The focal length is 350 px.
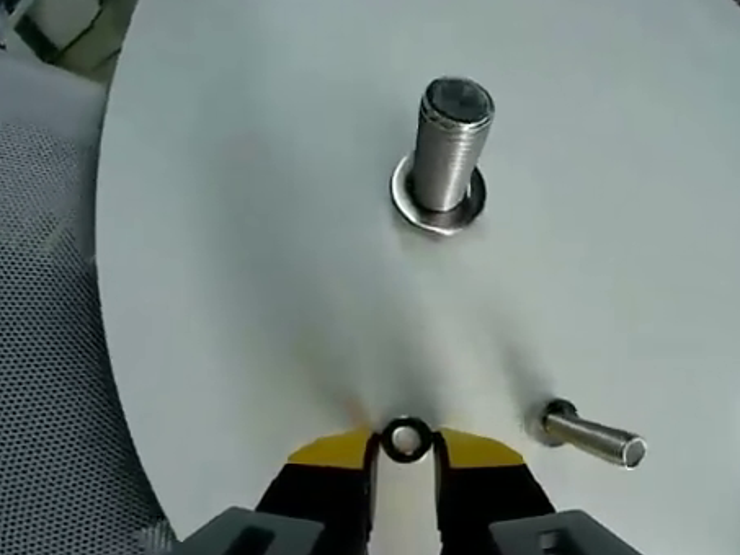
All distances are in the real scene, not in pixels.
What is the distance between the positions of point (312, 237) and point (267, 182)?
0.04 metres

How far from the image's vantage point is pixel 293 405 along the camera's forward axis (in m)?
0.13

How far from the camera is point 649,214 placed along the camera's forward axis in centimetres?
13.3

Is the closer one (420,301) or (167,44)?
(420,301)

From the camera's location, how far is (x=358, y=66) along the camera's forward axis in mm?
163

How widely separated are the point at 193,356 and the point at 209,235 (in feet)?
0.18

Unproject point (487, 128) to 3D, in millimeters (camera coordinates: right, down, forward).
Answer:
(30, -39, 81)

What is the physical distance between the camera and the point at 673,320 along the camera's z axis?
120mm

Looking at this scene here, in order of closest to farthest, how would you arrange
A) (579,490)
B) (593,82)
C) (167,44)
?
(579,490), (593,82), (167,44)

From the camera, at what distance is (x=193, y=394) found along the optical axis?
0.13 m

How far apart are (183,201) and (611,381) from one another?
0.22 m

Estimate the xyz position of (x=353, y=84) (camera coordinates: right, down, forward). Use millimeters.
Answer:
(-10, -101, 160)

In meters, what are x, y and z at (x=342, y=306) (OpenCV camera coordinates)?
(-0.011, 0.011, 0.134)

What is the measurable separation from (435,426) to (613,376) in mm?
82

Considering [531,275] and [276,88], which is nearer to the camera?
[531,275]

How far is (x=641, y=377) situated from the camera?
0.12 meters

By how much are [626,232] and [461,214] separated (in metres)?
0.09

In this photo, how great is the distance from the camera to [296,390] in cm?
12.8

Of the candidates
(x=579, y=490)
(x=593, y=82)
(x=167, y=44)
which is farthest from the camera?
(x=167, y=44)

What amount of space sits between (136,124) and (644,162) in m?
0.31

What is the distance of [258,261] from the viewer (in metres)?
0.14

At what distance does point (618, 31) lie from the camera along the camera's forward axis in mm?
169
